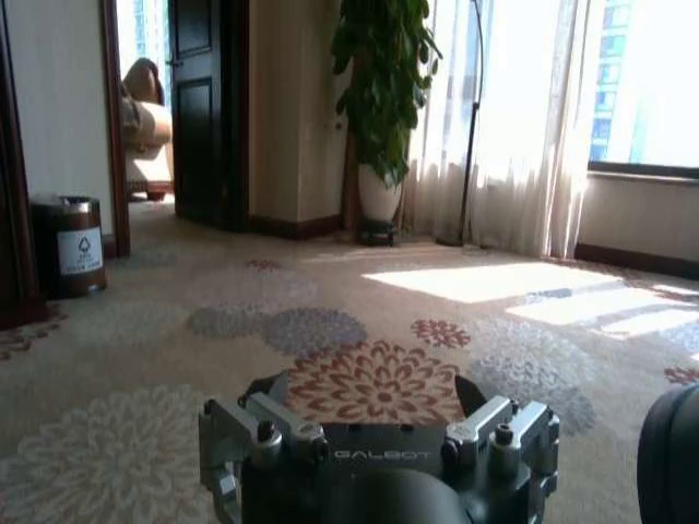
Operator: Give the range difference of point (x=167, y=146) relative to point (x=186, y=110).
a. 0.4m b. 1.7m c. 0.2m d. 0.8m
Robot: d
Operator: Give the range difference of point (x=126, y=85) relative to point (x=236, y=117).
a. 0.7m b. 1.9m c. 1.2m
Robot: c
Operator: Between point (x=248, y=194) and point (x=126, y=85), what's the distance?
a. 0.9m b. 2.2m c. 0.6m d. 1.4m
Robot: b
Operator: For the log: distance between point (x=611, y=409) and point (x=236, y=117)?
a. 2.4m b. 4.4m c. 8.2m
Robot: a
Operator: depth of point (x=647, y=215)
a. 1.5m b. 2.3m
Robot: b
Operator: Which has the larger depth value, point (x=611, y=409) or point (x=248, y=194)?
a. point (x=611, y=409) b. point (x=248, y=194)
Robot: b
